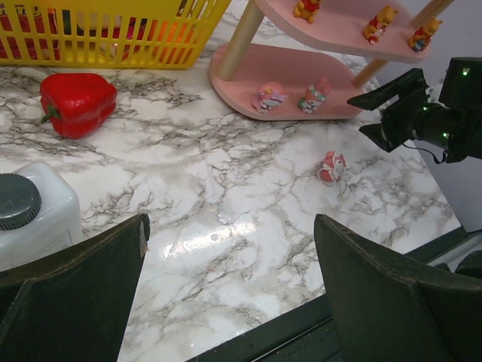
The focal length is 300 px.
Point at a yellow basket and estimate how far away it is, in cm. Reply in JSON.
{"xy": [153, 34], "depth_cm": 42.7}
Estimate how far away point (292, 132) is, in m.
0.586
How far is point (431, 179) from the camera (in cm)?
72.8
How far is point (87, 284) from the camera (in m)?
0.092
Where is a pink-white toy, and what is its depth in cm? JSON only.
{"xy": [334, 164], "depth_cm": 55.1}
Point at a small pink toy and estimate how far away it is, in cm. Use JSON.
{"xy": [269, 96], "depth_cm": 48.8}
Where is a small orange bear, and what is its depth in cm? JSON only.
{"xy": [420, 39], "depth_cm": 50.5}
